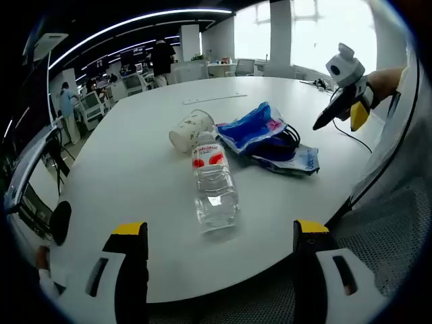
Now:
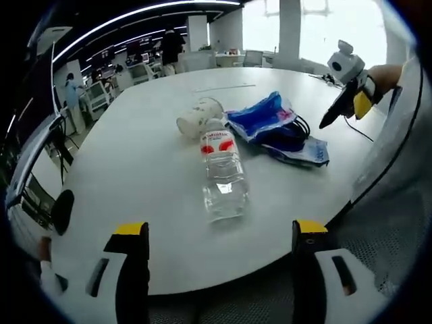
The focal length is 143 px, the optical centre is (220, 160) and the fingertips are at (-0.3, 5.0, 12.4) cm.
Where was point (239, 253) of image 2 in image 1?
[236, 261]
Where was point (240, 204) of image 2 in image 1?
[231, 215]
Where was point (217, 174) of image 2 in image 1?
[208, 187]
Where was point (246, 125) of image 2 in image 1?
[236, 138]
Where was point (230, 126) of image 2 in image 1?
[221, 139]
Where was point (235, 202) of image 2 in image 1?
[226, 213]
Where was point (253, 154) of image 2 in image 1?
[243, 166]
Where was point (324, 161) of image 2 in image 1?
[314, 169]
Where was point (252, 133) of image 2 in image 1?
[241, 146]
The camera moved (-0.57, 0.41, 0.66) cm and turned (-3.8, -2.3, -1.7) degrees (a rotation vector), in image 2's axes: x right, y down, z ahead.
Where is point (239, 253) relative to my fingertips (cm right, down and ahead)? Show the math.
Match in image 1: (236, 261)
Lens distortion: too large to triangulate
Depth by eye ≈ 14.5 cm
Right of the camera ≈ 2.3 cm
Down from the camera ≈ 11.2 cm
Offset = (right, down, depth) − fingertips = (2.3, 11.2, 14.5) − (-0.3, 5.0, 12.4) = (2.6, 6.2, 2.1) cm
Between the fingers? no
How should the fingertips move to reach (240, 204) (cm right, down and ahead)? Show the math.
Match in image 1: (231, 215)
Lens distortion: small
With the camera's turn undone = (231, 215) rotated by (3.8, 2.3, 1.7) degrees = (235, 205)
Shift in x = 235 − 240 = -5 px, too small to triangulate
Depth by eye ≈ 17.6 cm
Right of the camera ≈ 2.5 cm
Down from the camera ≈ 5.7 cm
Offset = (right, down, depth) − fingertips = (2.5, 5.7, 17.6) − (-0.3, 5.0, 12.4) = (2.8, 0.7, 5.2) cm
Between the fingers? no
